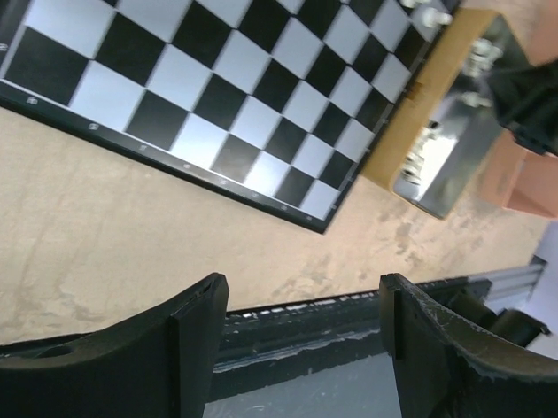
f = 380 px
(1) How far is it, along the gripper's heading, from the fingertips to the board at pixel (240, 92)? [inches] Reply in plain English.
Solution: 6.6 in.
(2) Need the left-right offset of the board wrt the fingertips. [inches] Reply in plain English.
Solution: It's 2.2 in left.
